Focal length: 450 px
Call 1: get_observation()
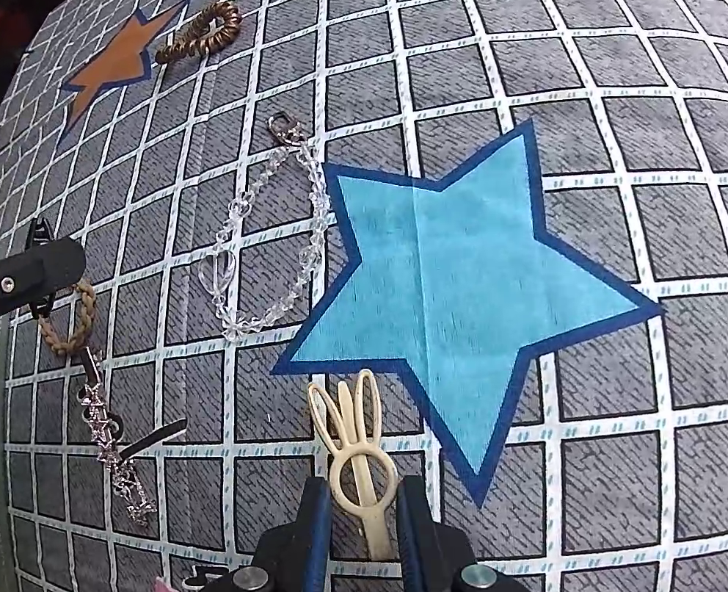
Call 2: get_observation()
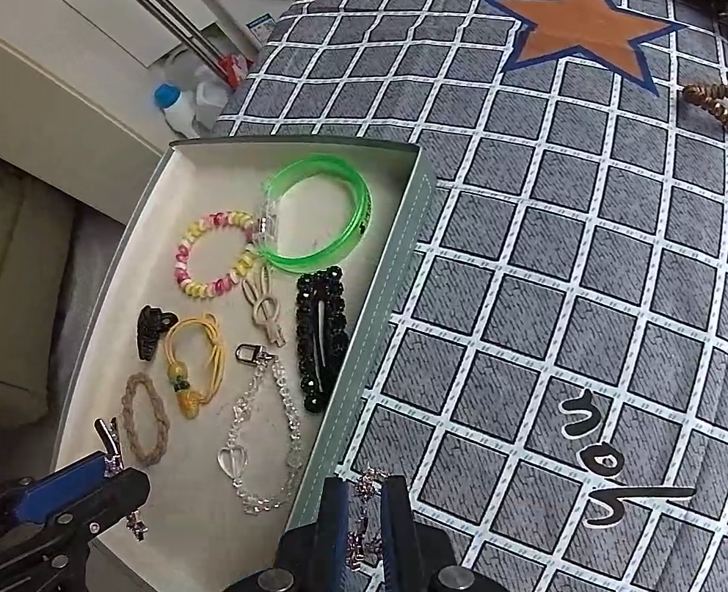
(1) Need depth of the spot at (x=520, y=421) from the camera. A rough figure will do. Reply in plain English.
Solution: 20 cm, roughly.
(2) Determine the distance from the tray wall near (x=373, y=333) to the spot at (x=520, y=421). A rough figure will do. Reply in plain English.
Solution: The distance is about 8 cm.
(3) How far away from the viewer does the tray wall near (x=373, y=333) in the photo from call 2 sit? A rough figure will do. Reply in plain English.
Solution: Roughly 23 cm.
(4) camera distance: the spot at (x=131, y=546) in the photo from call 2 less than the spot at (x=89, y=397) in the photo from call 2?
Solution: yes
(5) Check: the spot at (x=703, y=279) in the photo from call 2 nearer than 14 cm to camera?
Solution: no
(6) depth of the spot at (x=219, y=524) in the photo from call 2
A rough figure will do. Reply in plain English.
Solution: Maybe 24 cm.
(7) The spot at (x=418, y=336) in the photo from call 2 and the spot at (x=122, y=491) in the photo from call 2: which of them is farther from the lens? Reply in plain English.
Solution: The spot at (x=418, y=336) in the photo from call 2 is further away.
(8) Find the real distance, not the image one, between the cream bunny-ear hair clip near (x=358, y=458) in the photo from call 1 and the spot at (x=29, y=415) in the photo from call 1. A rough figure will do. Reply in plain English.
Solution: Close to 23 cm.
